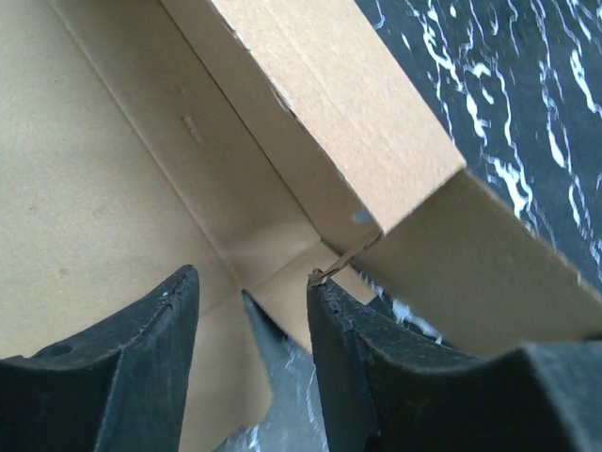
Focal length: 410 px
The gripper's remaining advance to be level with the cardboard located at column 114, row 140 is 6.2cm.
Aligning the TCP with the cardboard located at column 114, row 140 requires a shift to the left.
